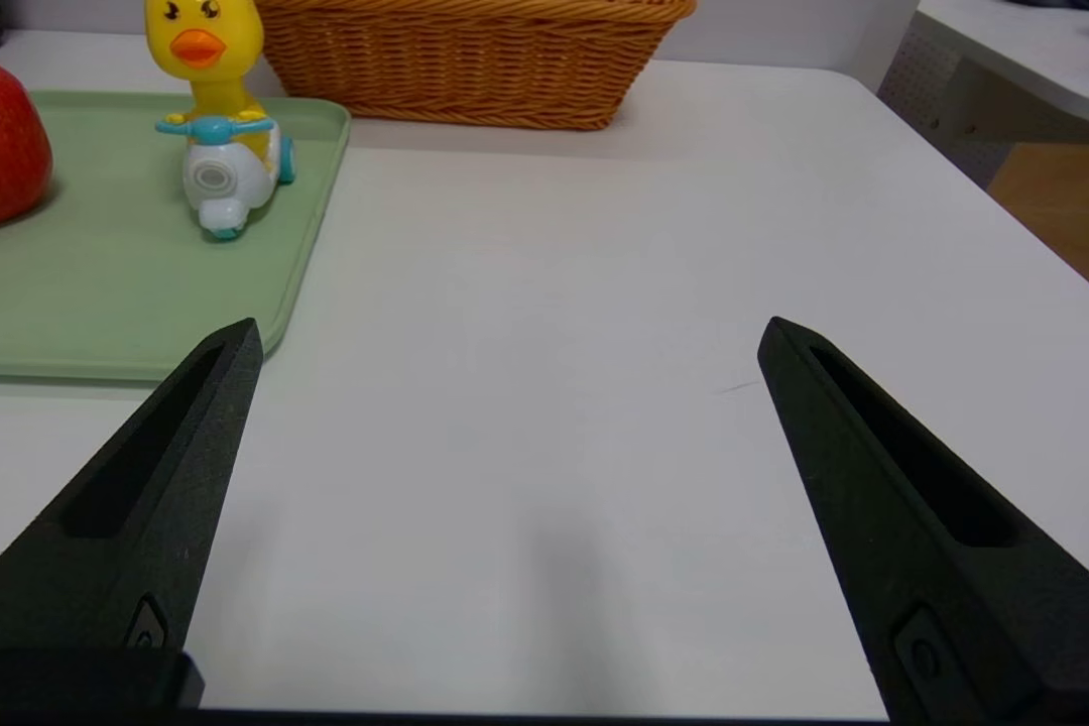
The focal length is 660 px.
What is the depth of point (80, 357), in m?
0.267
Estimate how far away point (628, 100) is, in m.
0.494
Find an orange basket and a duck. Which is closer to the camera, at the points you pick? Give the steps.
Orange basket: pixel (529, 64), depth ≈ 40.6 cm
Duck: pixel (202, 31), depth ≈ 28.1 cm
Compare the depths: 28.1 < 40.6
Closer to the camera: duck
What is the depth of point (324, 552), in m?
0.208
